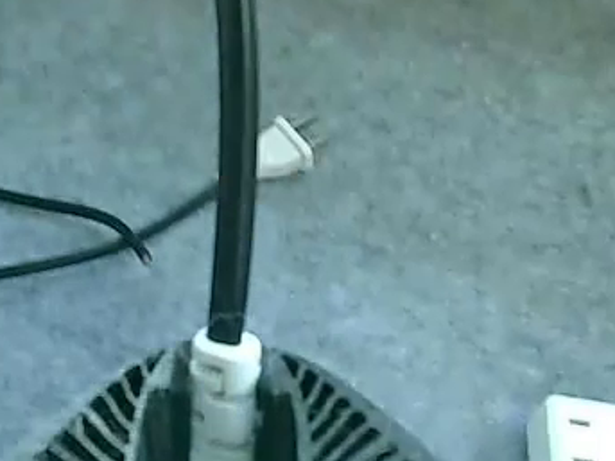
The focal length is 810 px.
What depth would a depth sensor at the camera report for the point at (x=576, y=350)?
0.286 metres
Range to the point at (x=77, y=320)?
0.292 metres
Please tell me the depth of the point at (x=379, y=354) as seen from the camera.
0.284 metres
Guess how far the point at (x=501, y=379) is from the lens.
0.280 metres
What's the depth of the point at (x=345, y=314) in this frame?
0.293 metres
Taking 0.19 metres as the threshold, is the point at (x=180, y=83) beyond it from the camera?
yep
Roughly how far is the point at (x=77, y=320) from the point at (x=180, y=83) in the actual scene?
0.124 metres
Checking: how far is the point at (x=345, y=314) from the point at (x=501, y=379)?
0.058 metres
